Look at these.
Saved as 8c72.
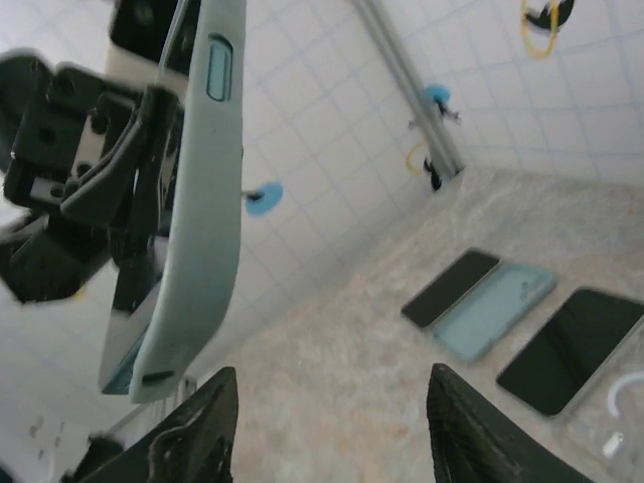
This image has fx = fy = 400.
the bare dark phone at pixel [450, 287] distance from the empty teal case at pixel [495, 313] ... 3 in.
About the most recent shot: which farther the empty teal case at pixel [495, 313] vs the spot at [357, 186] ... The spot at [357, 186].
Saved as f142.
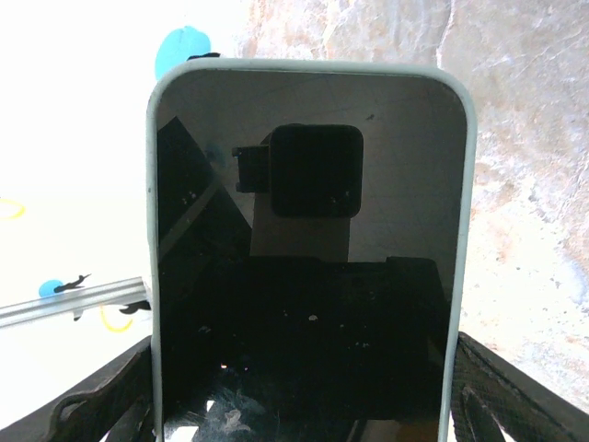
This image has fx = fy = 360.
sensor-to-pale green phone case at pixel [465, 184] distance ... 3 in.
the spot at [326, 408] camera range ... 3 in.
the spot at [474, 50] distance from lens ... 7 in.
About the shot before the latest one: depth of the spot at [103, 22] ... 25 in.
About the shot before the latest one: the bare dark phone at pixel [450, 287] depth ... 21 in.
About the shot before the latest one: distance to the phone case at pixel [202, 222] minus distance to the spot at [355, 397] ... -17 in.
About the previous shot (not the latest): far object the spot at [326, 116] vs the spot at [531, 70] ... The spot at [326, 116].
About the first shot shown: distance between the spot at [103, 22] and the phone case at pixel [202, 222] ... 30 in.
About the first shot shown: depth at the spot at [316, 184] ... 32 in.
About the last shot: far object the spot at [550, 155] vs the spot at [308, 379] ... The spot at [550, 155].
